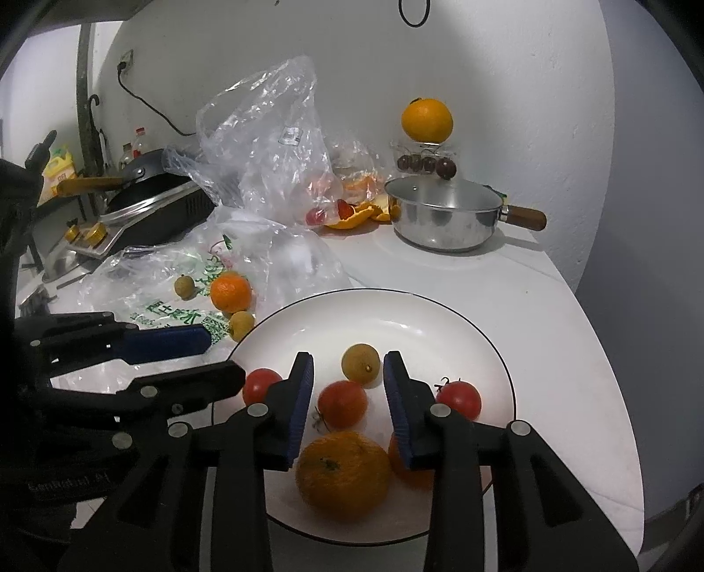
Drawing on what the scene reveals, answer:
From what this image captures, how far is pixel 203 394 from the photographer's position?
93mm

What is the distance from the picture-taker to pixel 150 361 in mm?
115

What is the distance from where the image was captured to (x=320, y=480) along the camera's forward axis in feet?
0.290

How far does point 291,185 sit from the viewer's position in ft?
1.147

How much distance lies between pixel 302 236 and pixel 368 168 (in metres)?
0.258

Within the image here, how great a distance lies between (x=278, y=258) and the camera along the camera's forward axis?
24.5 cm

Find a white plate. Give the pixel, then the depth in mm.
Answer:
[462,325], 175 mm

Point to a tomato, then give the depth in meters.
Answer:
(342, 403), 0.133 meters

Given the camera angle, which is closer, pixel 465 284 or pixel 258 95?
pixel 465 284

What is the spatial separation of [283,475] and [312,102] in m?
0.435

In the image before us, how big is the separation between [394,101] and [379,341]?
531 millimetres

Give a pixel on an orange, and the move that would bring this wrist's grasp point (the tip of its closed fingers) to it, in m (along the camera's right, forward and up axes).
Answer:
[342,472], offset (-0.003, -0.040, -0.037)

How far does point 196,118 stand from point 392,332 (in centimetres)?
36.5

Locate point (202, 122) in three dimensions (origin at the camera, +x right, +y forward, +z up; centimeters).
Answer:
(-19.9, 28.2, 22.7)

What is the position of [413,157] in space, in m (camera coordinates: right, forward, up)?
(0.122, 0.452, 0.242)

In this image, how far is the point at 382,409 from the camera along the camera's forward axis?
0.500 ft

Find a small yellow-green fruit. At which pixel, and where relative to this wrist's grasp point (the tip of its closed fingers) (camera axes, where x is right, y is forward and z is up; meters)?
[361,363], offset (0.007, 0.027, -0.008)

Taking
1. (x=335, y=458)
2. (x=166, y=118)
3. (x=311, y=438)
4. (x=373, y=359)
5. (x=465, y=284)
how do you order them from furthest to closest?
(x=166, y=118) > (x=465, y=284) > (x=373, y=359) > (x=311, y=438) > (x=335, y=458)

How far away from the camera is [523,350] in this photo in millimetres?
186

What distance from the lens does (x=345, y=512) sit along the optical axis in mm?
81

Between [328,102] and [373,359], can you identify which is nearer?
[373,359]
